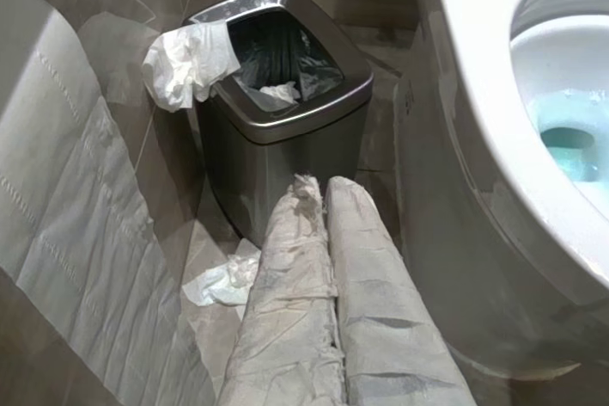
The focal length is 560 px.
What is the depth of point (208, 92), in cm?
65.2
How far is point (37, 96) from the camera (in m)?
0.219
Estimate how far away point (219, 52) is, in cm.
63.1
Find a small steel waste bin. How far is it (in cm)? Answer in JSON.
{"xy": [273, 138], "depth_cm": 62.2}
